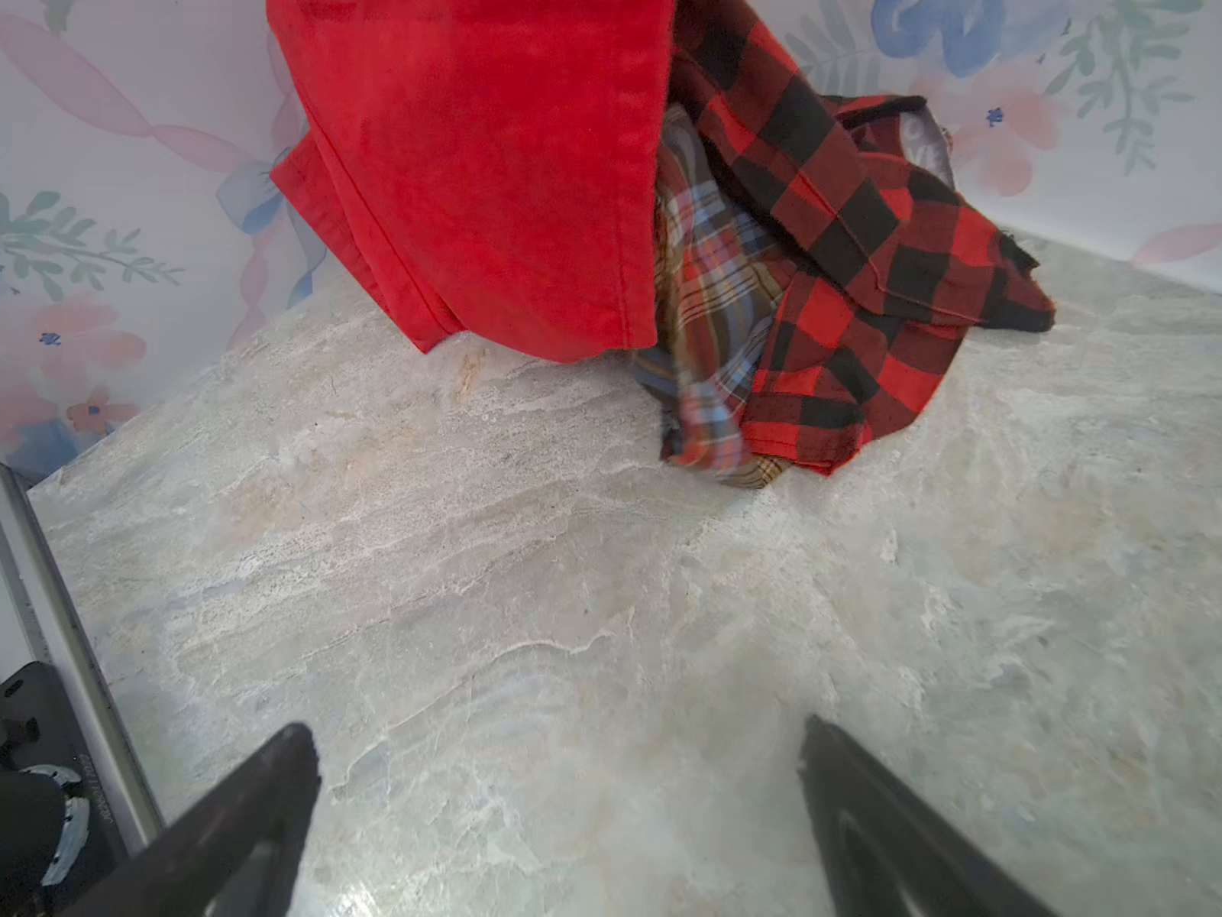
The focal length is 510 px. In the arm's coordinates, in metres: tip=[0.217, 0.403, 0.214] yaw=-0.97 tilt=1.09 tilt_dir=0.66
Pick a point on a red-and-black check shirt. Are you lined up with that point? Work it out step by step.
Red-and-black check shirt: at (857, 262)
Going straight down, the gripper lands at: (605, 813)
Error right in the image ≈ 0.190 m
Error up in the image ≈ 0.287 m
Image right, in the arm's axes = (cos(yaw), sin(yaw)) = (cos(-0.97), sin(-0.97)) = (0.565, -0.825)
Image up, in the arm's axes = (-sin(yaw), cos(yaw)) = (0.825, 0.565)
Move = error right · image right + error up · image up = 0.190 · (0.565, -0.825) + 0.287 · (0.825, 0.565) = (0.344, 0.005) m
New position = tip + move = (0.217, 0.403) + (0.344, 0.005) = (0.561, 0.408) m
Distance to move = √(0.344² + 0.005²) = 0.344 m
Lined up (within 0.02 m)? 0.344 ≥ 0.02, so no
